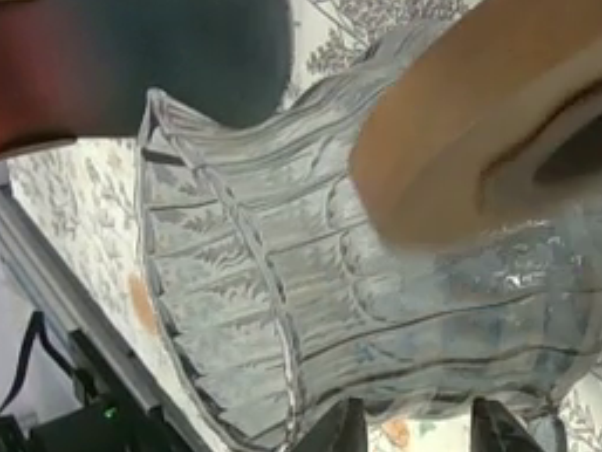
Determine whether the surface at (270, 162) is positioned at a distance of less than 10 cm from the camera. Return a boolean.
False
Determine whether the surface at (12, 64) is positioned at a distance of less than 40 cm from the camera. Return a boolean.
True
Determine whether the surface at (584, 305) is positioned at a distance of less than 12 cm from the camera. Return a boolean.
False
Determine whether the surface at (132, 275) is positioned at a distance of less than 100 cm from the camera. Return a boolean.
True
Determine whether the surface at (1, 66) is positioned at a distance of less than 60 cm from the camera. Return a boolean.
True
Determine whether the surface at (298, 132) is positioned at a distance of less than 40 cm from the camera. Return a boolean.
True
